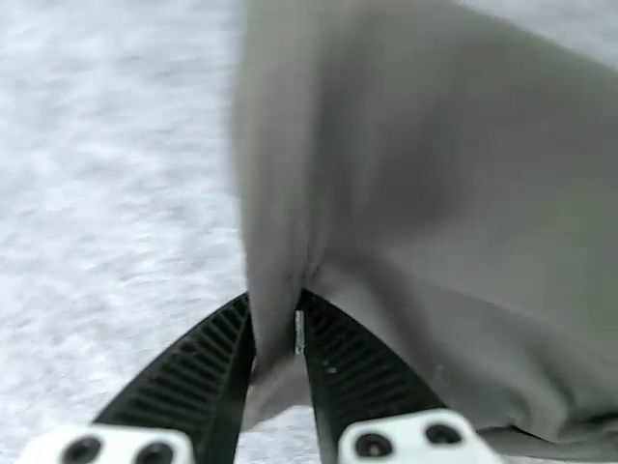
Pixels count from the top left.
Q1. Compute the depth of point (192,282) in camera coordinates.
A1. Roughly 148 millimetres from the viewpoint.

Q2. Compute the depth of point (101,365) in camera coordinates.
A2. Roughly 169 millimetres from the viewpoint.

Q3. Compute the depth of point (47,37) in camera coordinates.
A3. Roughly 105 millimetres from the viewpoint.

Q4. Compute the depth of point (109,66) in camera coordinates.
A4. Roughly 109 millimetres from the viewpoint.

Q5. Compute the depth of point (56,73) in camera coordinates.
A5. Roughly 110 millimetres from the viewpoint.

Q6. Compute the depth of point (89,220) in camera coordinates.
A6. Roughly 133 millimetres from the viewpoint.

Q7. From the camera, how far is point (126,212)?
A7. It's roughly 132 millimetres from the lens.

